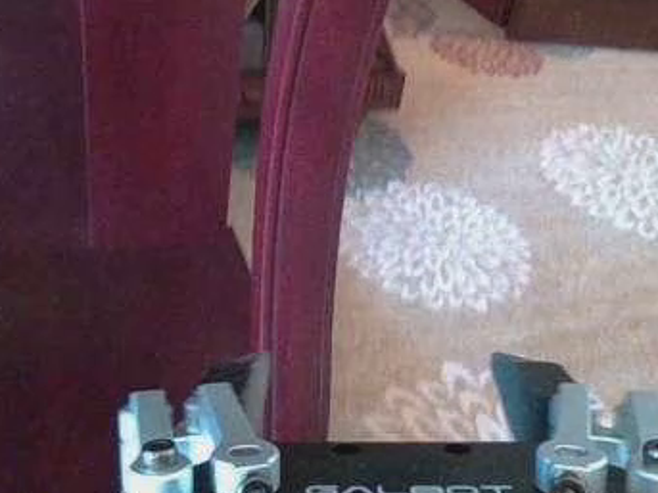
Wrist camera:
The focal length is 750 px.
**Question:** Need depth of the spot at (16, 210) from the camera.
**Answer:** Its depth is about 0.9 m.

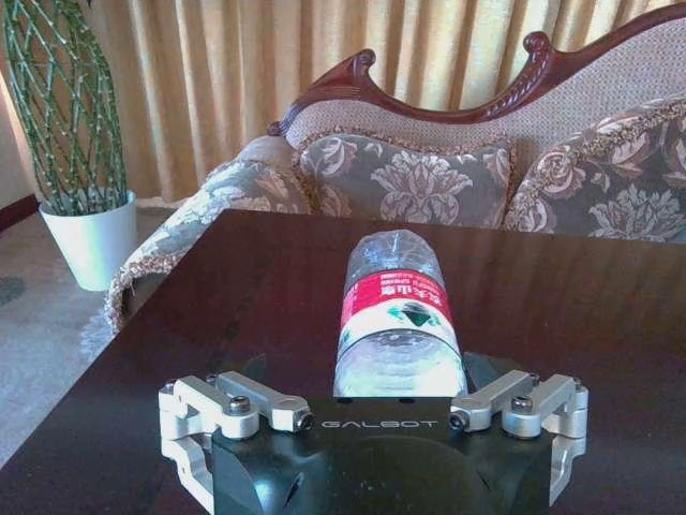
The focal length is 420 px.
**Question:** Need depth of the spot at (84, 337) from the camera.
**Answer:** Its depth is about 1.5 m.

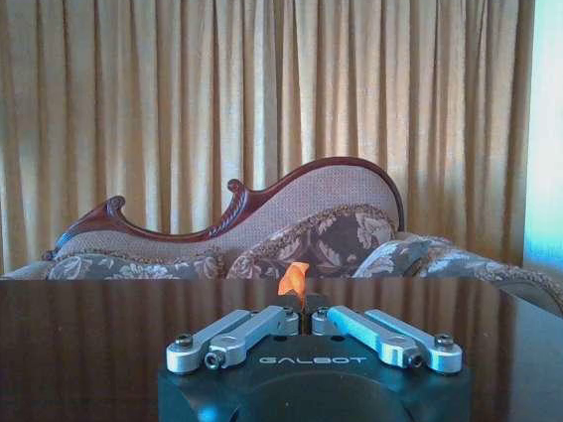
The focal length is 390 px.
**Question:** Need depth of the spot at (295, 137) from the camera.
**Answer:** Its depth is about 2.4 m.

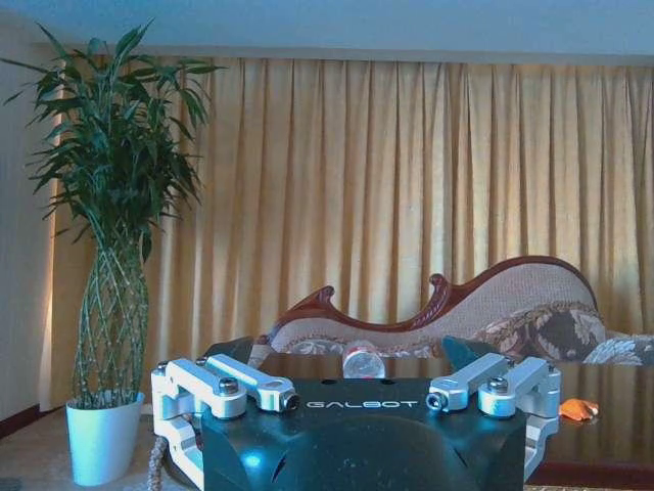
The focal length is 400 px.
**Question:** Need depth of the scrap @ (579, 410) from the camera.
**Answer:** Its depth is about 0.6 m.

